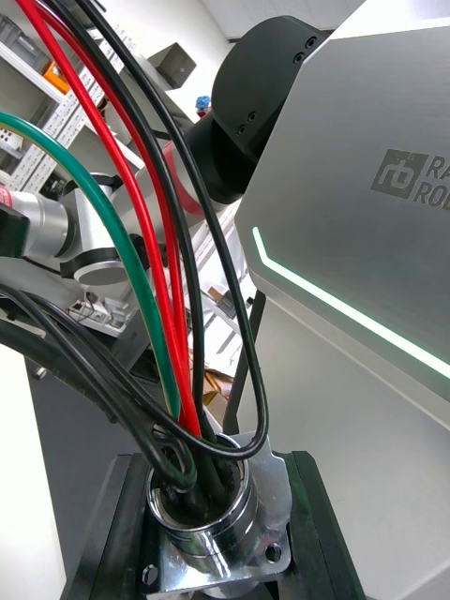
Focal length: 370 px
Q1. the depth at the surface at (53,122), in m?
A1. 2.23 m

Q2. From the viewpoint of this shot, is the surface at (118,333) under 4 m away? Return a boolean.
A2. True

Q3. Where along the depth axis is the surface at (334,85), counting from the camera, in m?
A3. 0.18 m

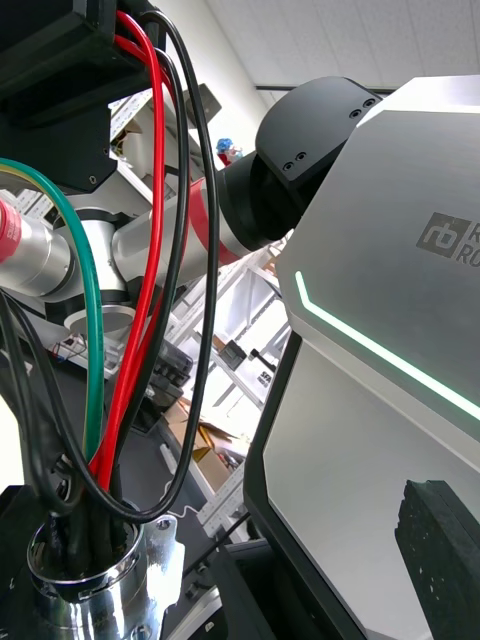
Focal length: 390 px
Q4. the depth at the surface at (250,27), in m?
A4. 3.12 m

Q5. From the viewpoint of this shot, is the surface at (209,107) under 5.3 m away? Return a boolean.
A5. True

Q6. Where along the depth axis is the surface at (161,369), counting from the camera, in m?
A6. 3.07 m

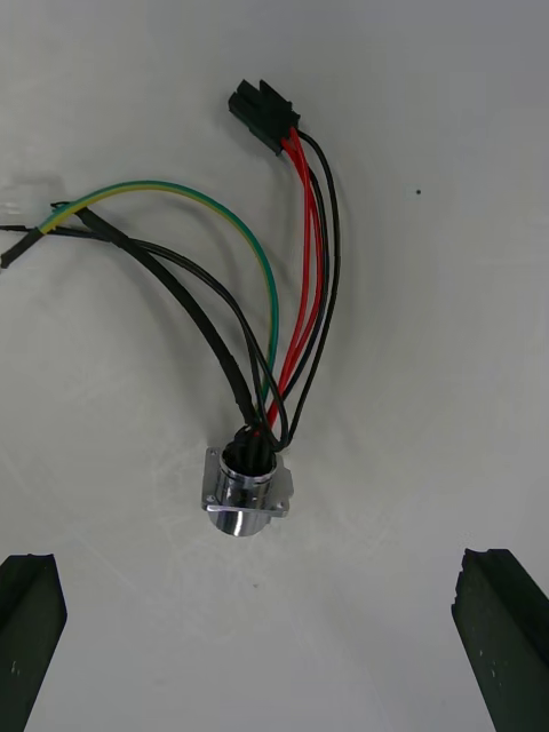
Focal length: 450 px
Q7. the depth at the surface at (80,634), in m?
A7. 0.20 m

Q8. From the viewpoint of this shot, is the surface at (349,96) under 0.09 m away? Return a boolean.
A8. False

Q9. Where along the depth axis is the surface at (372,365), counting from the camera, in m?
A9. 0.19 m

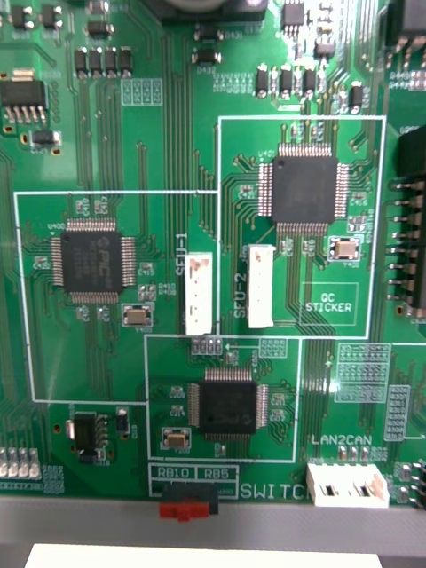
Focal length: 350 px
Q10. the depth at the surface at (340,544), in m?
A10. 0.07 m

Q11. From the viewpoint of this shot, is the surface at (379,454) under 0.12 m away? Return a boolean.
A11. True

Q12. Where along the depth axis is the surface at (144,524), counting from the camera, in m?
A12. 0.07 m

